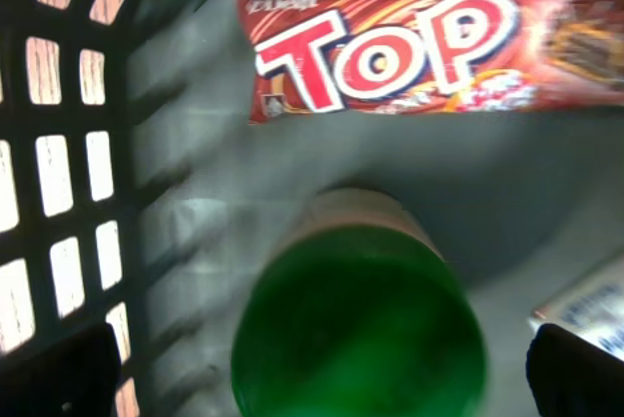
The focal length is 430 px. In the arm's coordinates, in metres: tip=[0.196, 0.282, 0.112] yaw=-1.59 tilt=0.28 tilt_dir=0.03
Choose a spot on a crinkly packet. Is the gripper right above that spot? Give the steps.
Crinkly packet: pixel (527, 49)
Going straight down, the gripper lands at: (316, 324)
Error right in the picture ≈ 0.074 m
Error up in the picture ≈ 0.074 m
Picture right, in the arm's axes = (cos(yaw), sin(yaw)) = (cos(-1.59), sin(-1.59)) = (-0.019, -1.000)
Picture up, in the arm's axes = (-sin(yaw), cos(yaw)) = (1.000, -0.019)
Move = error right × picture right + error up × picture up = 0.074 × (-0.019, -1.000) + 0.074 × (1.000, -0.019) = (0.073, -0.075) m
New position = tip + move = (0.196, 0.282) + (0.073, -0.075) = (0.269, 0.207) m
Distance to move = √(0.073² + (-0.075)²) = 0.105 m
Lined up (within 0.02 m)? 0.105 ≥ 0.02, so no
